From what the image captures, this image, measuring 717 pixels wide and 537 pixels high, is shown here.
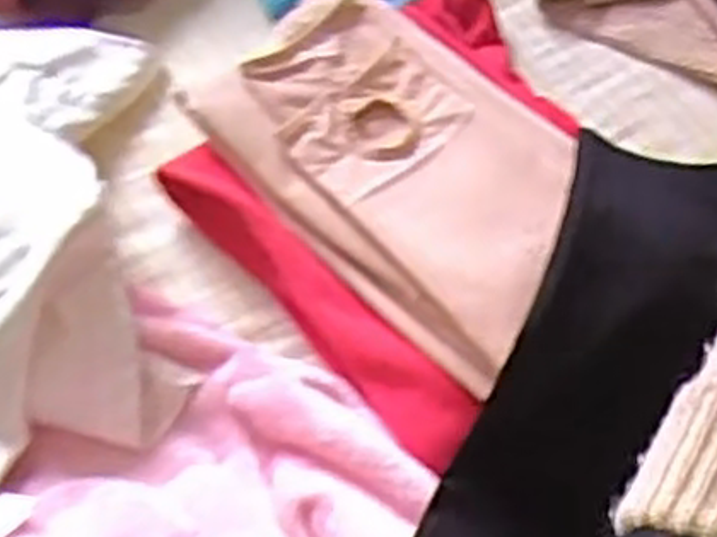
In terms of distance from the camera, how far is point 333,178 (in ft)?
2.22

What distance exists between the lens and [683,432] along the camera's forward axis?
1.146 ft

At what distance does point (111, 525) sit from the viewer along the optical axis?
589mm

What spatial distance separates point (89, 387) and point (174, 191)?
0.441ft

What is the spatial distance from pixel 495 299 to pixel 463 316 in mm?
21

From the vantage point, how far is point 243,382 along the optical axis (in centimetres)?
64.6

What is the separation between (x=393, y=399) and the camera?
0.63 m

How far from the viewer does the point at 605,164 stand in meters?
0.64

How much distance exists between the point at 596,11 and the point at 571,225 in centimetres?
23.6

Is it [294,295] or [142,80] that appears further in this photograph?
[142,80]

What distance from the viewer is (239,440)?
0.63 meters

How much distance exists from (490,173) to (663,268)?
10.4cm

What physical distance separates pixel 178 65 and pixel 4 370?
10.23 inches

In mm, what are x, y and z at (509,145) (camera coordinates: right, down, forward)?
(81, -65, 653)

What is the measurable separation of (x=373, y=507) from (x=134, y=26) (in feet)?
1.32

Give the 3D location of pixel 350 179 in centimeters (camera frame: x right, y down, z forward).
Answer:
(-0.3, -4.8, 67.4)

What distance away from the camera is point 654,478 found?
1.135 feet

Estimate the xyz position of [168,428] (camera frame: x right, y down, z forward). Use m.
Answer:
(-0.096, 0.082, 0.652)

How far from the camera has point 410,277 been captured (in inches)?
24.94
